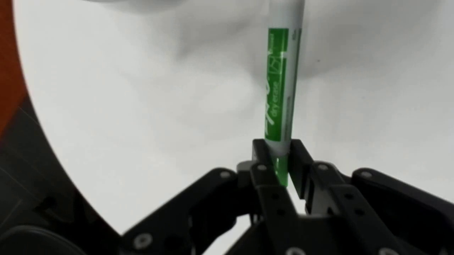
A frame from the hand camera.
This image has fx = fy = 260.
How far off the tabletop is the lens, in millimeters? approximately 251 millimeters
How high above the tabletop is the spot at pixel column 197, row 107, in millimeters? approximately 0 millimeters
